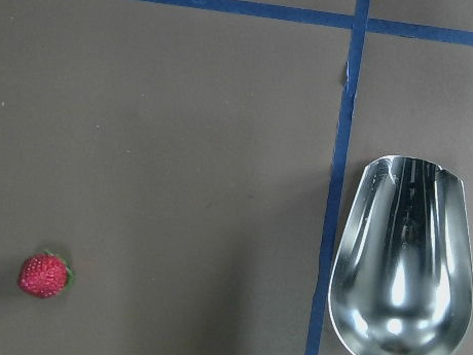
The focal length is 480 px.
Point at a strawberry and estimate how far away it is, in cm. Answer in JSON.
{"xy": [45, 276], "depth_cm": 33.6}
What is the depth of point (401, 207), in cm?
34.0
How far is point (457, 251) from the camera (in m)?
0.338
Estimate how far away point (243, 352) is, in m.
0.358
